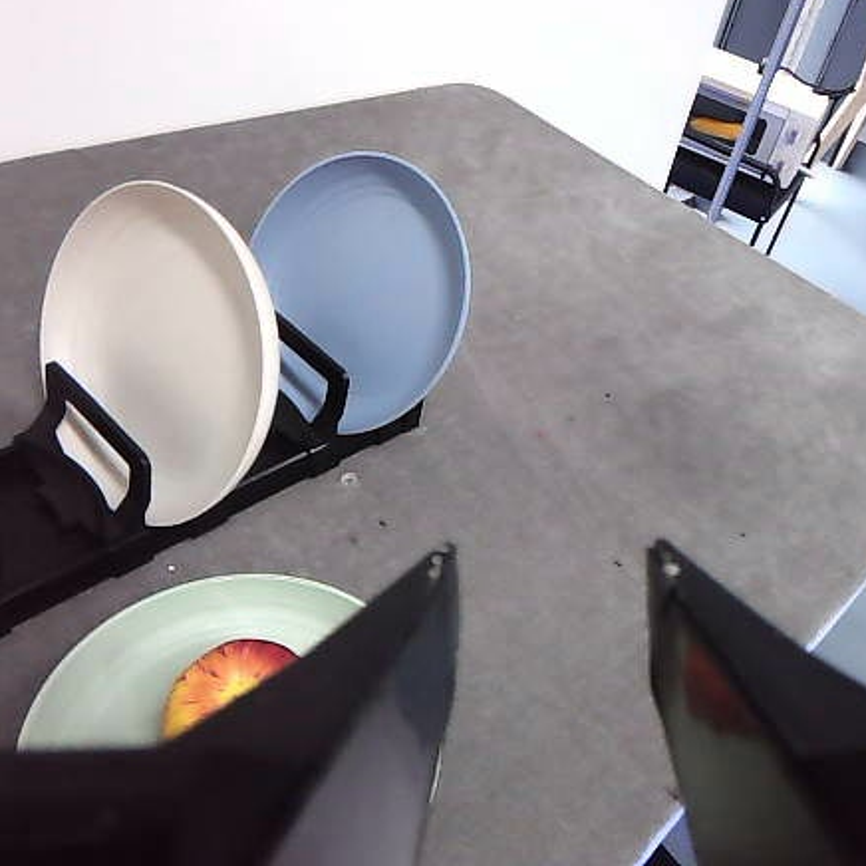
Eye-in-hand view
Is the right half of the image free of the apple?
yes

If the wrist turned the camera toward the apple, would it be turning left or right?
left

